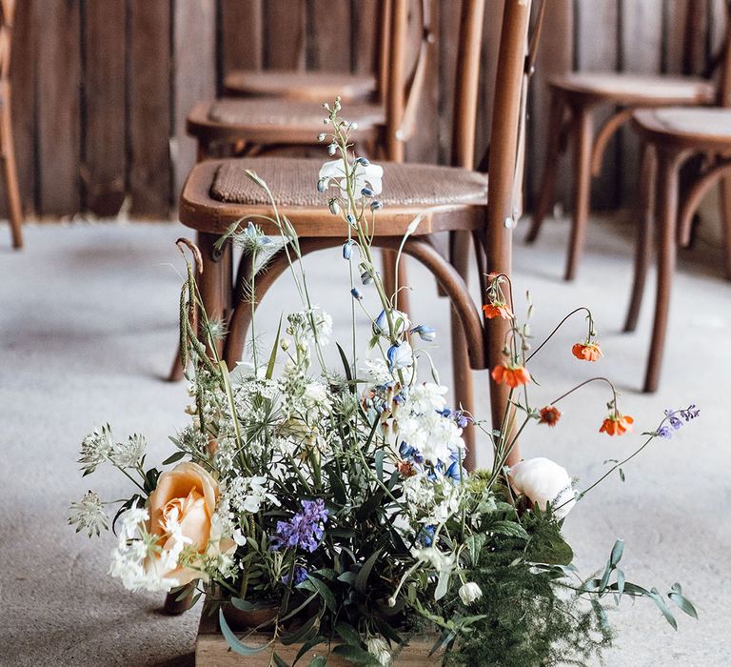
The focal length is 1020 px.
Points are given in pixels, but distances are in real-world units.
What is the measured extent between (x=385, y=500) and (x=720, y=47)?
9.02 ft

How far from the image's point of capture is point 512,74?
4.14ft

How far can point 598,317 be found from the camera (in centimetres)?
248

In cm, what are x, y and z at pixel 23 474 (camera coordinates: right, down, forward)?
(-54, 22, 163)

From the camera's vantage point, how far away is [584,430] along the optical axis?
1.85 meters

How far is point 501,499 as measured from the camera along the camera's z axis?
1093mm

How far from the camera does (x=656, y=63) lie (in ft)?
11.1

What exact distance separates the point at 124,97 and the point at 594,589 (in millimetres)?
2475

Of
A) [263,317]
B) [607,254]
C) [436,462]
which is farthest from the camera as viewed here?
[607,254]

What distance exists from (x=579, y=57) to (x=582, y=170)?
0.79 metres

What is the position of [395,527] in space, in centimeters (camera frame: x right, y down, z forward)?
(3, 20, 105)

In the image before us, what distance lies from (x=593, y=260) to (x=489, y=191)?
1.78 m

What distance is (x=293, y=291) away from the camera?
2.65 metres

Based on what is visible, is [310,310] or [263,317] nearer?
[310,310]

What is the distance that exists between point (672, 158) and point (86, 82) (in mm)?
1992

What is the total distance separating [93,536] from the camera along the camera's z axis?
1.44m

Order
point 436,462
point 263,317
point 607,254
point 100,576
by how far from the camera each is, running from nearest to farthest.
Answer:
1. point 436,462
2. point 100,576
3. point 263,317
4. point 607,254

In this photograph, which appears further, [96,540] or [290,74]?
[290,74]

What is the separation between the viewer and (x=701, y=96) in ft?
8.82

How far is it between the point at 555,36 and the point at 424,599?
8.83 feet

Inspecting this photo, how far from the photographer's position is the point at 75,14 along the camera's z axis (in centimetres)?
318

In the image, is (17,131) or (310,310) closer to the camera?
(310,310)

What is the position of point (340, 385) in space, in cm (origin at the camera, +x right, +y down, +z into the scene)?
(-3, 5, 106)
